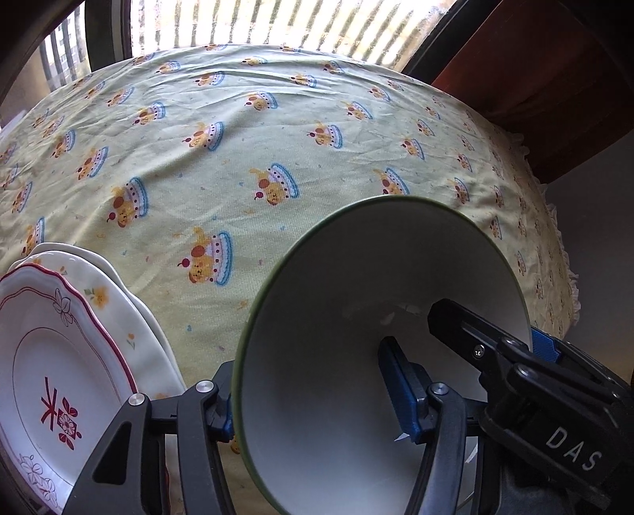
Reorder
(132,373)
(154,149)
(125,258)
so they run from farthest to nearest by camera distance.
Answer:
(154,149)
(125,258)
(132,373)

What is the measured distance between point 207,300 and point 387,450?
0.134 metres

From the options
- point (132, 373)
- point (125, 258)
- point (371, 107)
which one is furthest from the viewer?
point (371, 107)

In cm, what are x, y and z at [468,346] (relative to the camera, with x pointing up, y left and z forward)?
(-2.7, -5.7, 7.9)

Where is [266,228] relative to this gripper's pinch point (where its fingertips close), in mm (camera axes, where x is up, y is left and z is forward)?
(68, 36, 34)

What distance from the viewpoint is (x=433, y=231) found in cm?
9.2

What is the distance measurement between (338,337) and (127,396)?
10.1 centimetres

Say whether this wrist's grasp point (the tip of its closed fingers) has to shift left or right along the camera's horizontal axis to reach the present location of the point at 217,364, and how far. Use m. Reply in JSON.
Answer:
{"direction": "left", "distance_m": 0.061}

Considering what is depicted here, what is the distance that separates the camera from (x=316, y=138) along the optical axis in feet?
0.670

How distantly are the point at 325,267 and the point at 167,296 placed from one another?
10.8 cm

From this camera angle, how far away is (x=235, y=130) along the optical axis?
0.179 meters

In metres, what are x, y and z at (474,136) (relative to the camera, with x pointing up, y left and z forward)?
(0.276, -0.303, 0.348)

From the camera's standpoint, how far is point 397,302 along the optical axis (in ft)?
0.382

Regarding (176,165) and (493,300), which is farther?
(176,165)

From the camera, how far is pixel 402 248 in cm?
9.9

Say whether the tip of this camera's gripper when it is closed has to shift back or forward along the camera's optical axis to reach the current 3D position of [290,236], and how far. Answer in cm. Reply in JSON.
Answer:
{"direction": "forward", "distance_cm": 3.8}

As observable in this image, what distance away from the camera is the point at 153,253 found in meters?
0.133

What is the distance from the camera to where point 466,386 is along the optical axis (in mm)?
104

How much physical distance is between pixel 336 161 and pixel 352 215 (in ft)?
0.492

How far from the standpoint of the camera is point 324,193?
0.618 feet

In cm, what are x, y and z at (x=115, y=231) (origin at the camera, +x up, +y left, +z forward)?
(3.2, 14.4, 12.5)

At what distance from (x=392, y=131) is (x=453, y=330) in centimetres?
25.7

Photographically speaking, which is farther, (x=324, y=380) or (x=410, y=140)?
(x=410, y=140)

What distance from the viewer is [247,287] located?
15.0 cm

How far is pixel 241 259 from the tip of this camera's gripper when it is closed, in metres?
0.072

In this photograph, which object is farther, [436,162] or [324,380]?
[436,162]

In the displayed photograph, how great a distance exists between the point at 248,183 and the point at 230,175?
1.6cm
